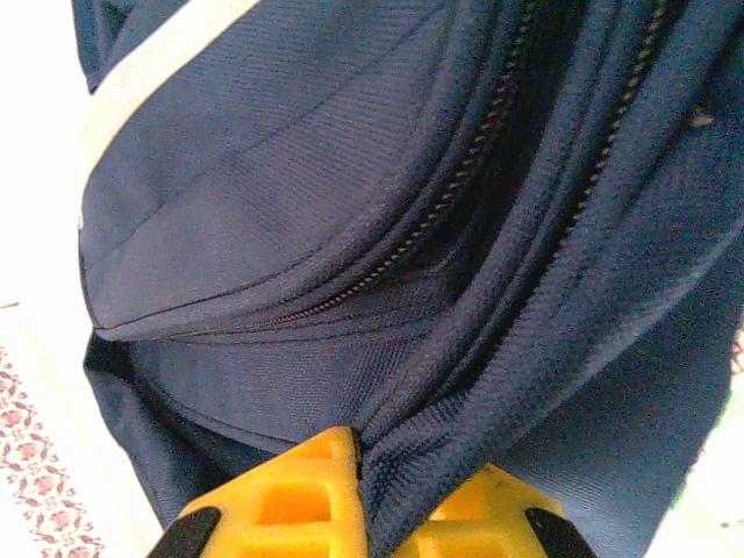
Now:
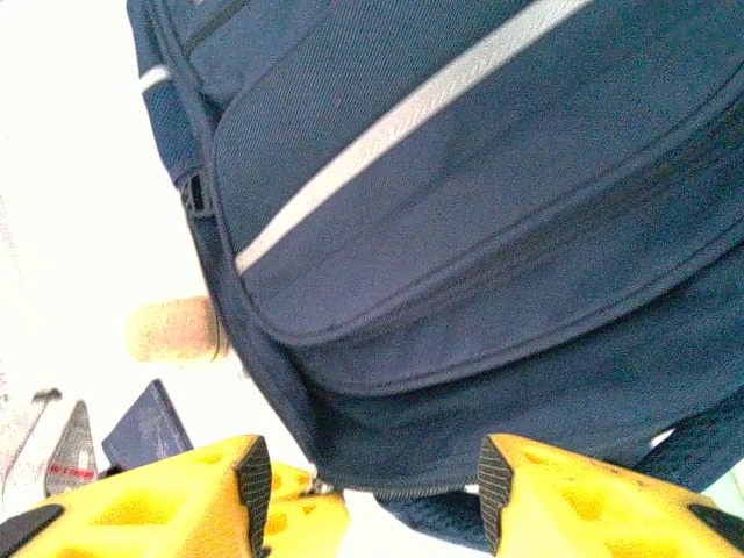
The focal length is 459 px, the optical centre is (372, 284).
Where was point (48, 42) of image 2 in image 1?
[21, 172]
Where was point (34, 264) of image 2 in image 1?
[77, 387]
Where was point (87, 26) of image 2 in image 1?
[46, 143]
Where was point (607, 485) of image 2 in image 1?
on the gripper
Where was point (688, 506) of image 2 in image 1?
on the gripper
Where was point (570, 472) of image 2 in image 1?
on the gripper
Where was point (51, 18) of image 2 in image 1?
[17, 148]
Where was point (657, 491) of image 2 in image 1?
on the gripper
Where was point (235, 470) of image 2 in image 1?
on the gripper
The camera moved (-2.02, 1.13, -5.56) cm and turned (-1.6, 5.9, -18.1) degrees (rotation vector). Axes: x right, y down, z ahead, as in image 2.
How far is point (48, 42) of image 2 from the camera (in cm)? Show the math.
In image 1: (21, 172)
Lens distortion: small
With the camera's turn undone = (21, 172) rotated by (1.6, -5.9, 18.1) degrees = (-3, 26)
Parallax in x = -3 - 48 = -51 px
Pixels from centre = -3 - 372 = -375 px
Depth = (focal length * move right - pixels from centre * move ahead) / parallax = (459 * (-2.02) - (-375) * (-5.56)) / (-51) = (-927.18 - 2085) / (-51) = -3012.18 / (-51) = 59.1 cm
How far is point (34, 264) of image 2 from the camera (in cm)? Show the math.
In image 1: (77, 387)
Lens distortion: small
With the camera's turn undone = (77, 387) rotated by (1.6, -5.9, 18.1) degrees = (-10, 270)
Parallax in x = -10 - 34 = -44 px
Pixels from centre = -10 - 372 = -382 px
Depth = (focal length * move right - pixels from centre * move ahead) / parallax = (459 * (-2.02) - (-382) * (-5.56)) / (-44) = (-927.18 - 2123.92) / (-44) = -3051.1 / (-44) = 69.3 cm
